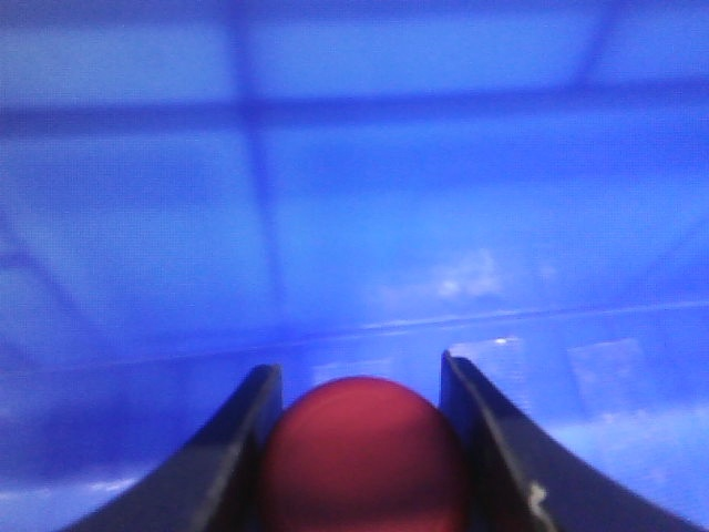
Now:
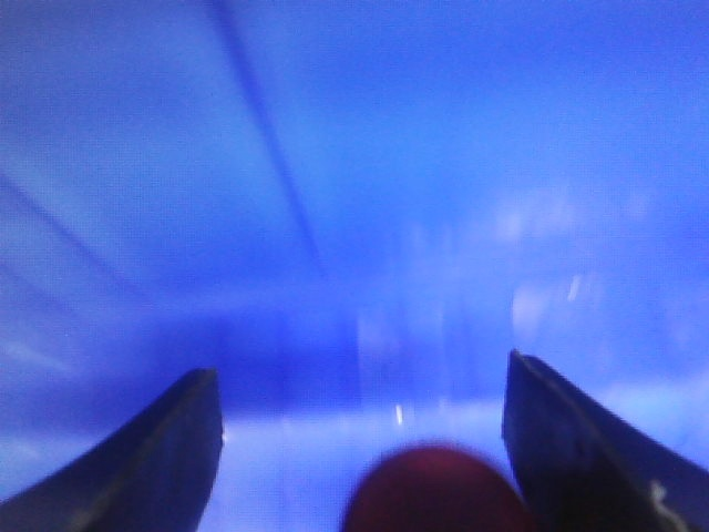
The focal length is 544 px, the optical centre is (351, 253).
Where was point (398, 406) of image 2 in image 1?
hidden
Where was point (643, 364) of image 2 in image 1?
[560, 408]
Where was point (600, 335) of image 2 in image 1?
[526, 384]
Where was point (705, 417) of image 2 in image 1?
[610, 453]
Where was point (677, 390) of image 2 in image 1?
[588, 431]
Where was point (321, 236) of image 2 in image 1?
[298, 296]
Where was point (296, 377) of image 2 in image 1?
hidden
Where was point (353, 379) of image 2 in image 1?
hidden
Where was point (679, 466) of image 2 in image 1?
on the gripper
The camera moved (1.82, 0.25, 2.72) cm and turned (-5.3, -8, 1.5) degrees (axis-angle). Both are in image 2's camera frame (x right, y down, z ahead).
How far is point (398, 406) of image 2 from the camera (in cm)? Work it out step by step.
Match in image 1: hidden, so can't triangulate
Estimated depth: about 19.0 cm
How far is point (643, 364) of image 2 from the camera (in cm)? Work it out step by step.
Match in image 1: (560, 408)
Lens distortion: small
Without the rotation = (560, 408) rotated by (5.3, 8, -1.5) degrees = (650, 356)
Parallax in y = 356 - 364 = -8 px, too small to triangulate
Estimated depth: about 18.8 cm
